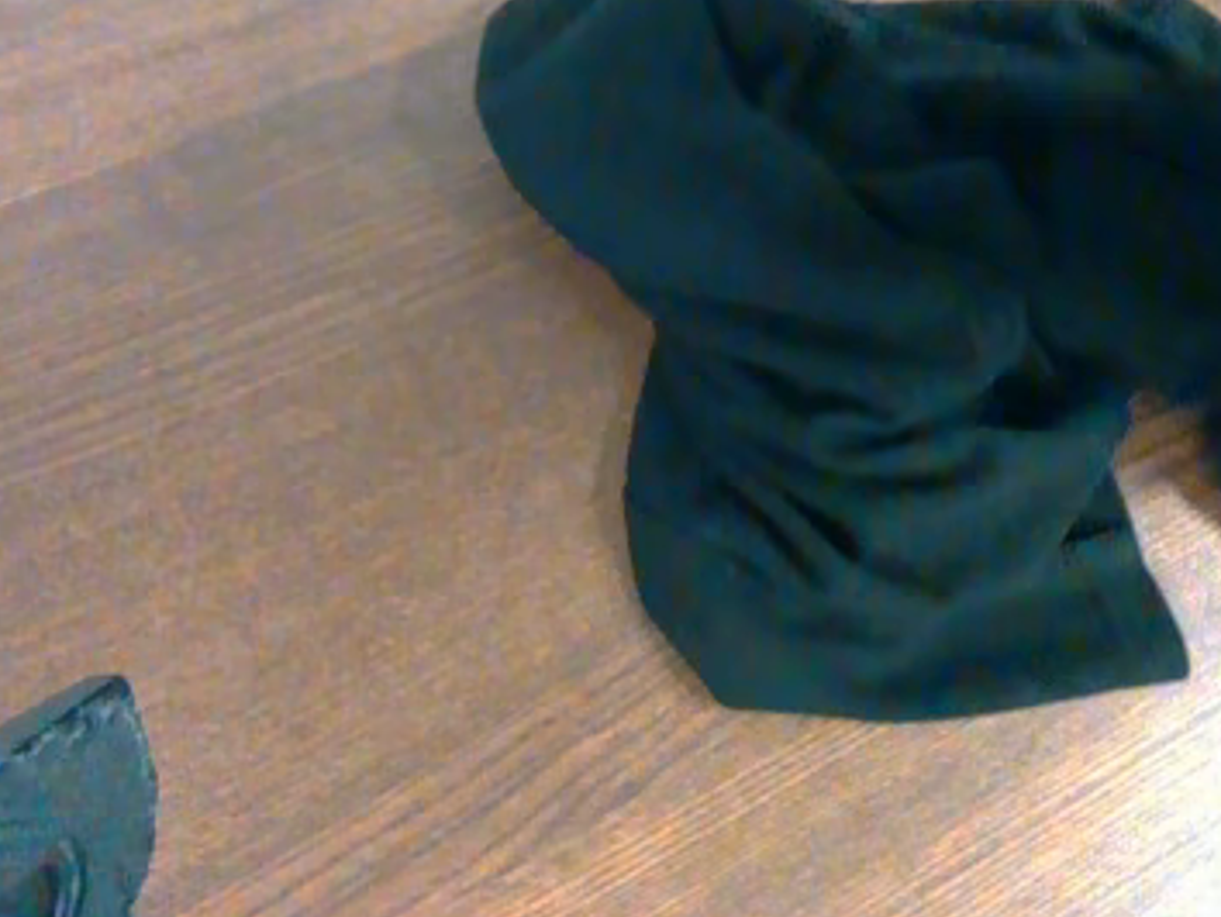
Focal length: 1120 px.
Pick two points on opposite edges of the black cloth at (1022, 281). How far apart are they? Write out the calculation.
True span: about 23.9 cm
Opposite edges: (978, 1), (1089, 692)
Span in the image = sqrt((1089 - 978)^2 + (692 - 1)^2) = 700 px
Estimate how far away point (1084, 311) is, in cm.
33.5
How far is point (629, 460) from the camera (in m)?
0.359
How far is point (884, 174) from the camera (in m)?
0.339
